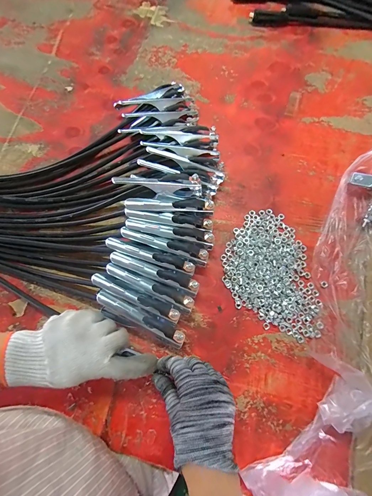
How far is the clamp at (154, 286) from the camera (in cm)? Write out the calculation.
Opposite edges: (106, 267), (193, 306)
Physical size: about 14.6 cm
Size in pixels = sqrt((193 - 106)^2 + (306 - 267)^2) = 95 px
Focal length: about 240 px
Depth = focal length * physical size / size in pixels = 240 * 14.6 / 95 = 36.9 cm
